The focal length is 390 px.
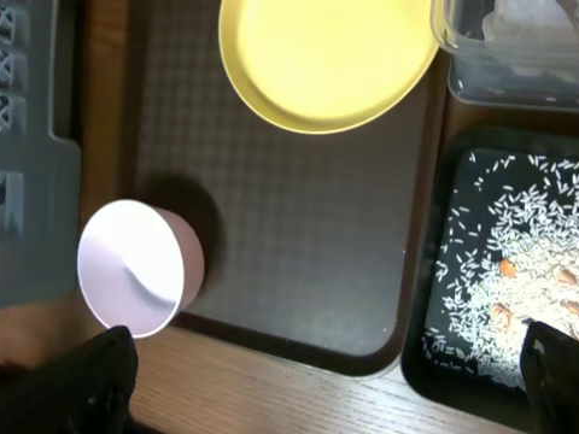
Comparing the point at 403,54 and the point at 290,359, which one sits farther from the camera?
the point at 290,359

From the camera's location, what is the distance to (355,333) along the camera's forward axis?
313 millimetres

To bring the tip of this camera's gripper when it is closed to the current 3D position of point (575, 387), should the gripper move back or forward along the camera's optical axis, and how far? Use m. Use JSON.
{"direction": "back", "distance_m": 0.023}

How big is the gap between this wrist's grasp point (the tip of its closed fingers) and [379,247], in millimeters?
217

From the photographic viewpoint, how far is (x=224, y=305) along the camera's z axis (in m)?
0.36

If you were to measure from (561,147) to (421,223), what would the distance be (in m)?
0.11

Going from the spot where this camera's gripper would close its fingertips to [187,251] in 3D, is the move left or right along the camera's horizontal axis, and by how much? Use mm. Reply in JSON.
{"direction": "left", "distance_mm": 93}

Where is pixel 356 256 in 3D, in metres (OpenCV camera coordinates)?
(0.054, 0.031, 0.310)

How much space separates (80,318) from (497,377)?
41.5 centimetres

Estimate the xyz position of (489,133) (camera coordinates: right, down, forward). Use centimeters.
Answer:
(14.2, -6.0, 26.6)

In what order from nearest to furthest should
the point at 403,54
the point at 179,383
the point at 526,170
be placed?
the point at 526,170 < the point at 403,54 < the point at 179,383

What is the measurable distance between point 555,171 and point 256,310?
258 millimetres

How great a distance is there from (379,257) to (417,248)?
32mm

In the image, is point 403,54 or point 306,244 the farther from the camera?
point 306,244

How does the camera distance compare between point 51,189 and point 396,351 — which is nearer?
point 396,351

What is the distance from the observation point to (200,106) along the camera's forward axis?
36.6 centimetres

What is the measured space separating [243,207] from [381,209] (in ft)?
0.41

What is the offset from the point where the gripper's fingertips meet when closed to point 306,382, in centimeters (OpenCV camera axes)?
(0.8, 10.6, 23.8)

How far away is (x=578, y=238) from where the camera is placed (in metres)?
0.25

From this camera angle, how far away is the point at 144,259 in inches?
15.17

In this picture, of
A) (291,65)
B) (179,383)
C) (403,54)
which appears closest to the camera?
(403,54)

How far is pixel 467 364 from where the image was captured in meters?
0.28

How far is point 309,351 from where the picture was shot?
33.1cm

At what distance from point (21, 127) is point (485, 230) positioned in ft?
1.36

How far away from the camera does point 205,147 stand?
0.37 metres

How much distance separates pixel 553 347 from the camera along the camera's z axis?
0.257 feet

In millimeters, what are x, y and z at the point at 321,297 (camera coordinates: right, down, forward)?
(27, 66, 324)
